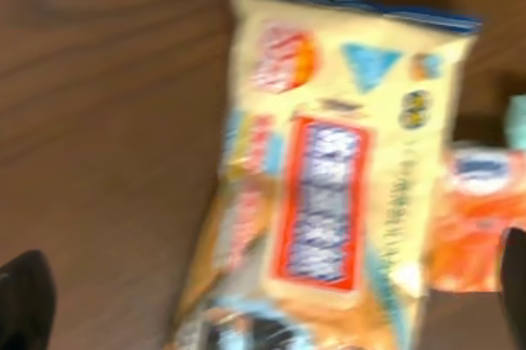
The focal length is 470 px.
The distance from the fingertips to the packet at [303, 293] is 5.7in.
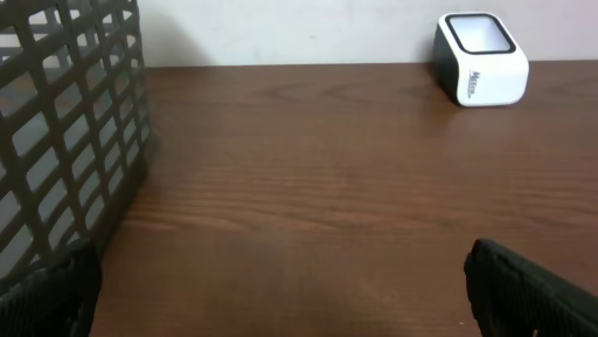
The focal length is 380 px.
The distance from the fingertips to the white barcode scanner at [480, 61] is 17.7in.
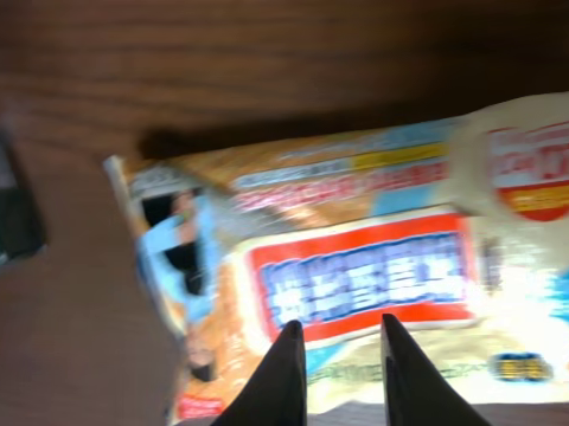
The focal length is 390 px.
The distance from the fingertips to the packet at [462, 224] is 2.9in.
